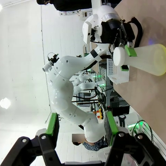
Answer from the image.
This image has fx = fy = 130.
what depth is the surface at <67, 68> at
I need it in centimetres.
It's about 57.3 cm away.
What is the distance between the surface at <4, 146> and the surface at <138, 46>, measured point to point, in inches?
Around 166.0 in.
